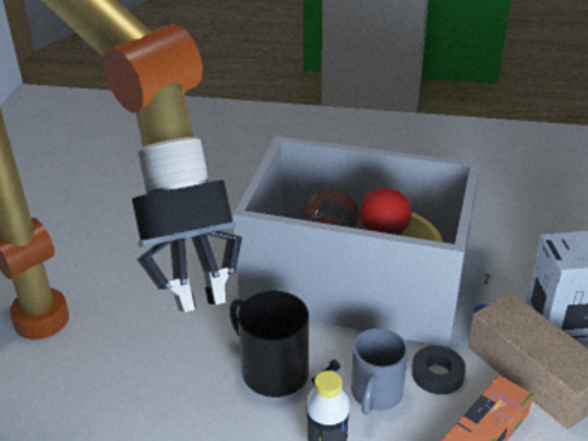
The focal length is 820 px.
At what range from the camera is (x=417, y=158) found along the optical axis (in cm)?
119.3

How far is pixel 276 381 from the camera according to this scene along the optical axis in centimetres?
104.9

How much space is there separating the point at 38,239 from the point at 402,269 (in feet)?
1.578

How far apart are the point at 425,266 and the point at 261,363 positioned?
0.791 feet

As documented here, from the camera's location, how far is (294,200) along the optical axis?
129.5cm

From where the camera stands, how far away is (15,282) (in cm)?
110.3

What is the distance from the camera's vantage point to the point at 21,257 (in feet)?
3.484

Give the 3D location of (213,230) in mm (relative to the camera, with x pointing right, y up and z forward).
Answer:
(-74, -9, 746)

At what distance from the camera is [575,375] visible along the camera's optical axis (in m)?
1.012

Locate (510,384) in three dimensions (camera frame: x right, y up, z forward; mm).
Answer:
(264, -201, 1033)

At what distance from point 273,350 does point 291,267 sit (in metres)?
0.148

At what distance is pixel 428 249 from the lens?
104.3cm

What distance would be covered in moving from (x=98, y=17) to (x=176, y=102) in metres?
0.104

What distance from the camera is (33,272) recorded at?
3.592 ft

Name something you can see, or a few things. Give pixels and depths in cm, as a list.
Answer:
- mug (378, 380): 101.6 cm
- bottle (327, 417): 94.3 cm
